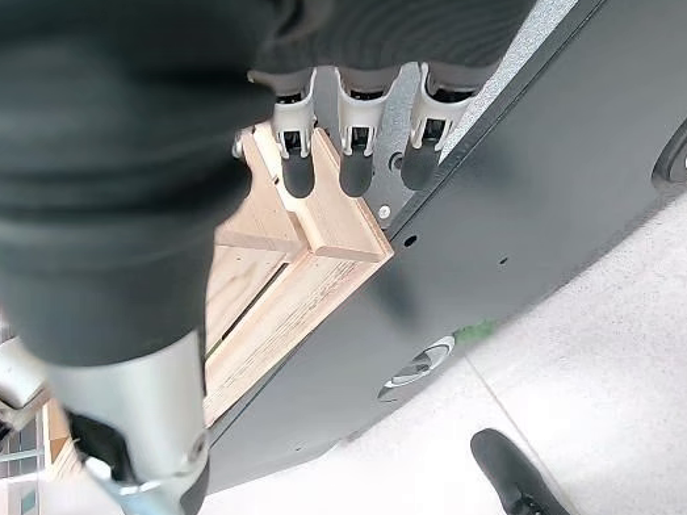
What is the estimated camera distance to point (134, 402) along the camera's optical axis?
0.240 feet

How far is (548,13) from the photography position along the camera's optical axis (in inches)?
9.20

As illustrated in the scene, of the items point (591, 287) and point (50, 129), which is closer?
point (50, 129)

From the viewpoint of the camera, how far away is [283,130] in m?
0.16

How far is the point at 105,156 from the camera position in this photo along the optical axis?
49mm

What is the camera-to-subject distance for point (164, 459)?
0.08m

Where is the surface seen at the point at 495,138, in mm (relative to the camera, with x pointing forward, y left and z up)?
(285, -96, 75)

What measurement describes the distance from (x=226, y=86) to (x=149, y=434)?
6.8cm

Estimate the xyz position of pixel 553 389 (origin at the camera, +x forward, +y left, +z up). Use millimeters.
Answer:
(642, -310, -198)

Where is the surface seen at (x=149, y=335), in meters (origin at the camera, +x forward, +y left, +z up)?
(0.067, 0.033, -0.013)

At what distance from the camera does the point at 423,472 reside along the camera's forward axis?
0.77 meters

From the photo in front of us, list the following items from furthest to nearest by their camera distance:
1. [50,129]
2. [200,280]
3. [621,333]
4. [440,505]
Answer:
[440,505]
[621,333]
[200,280]
[50,129]

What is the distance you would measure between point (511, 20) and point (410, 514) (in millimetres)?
894

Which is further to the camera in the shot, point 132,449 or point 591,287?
point 591,287

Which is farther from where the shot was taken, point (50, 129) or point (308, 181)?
point (308, 181)

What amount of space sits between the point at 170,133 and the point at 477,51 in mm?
68

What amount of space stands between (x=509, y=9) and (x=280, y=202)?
17.8 cm

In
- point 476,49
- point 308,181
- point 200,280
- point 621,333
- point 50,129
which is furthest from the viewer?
point 621,333

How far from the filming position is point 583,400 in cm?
61.9

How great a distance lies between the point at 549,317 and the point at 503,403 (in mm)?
156

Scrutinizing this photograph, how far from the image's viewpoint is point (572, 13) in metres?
0.23

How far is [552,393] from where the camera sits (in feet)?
2.11

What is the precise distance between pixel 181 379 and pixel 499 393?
2.307 ft
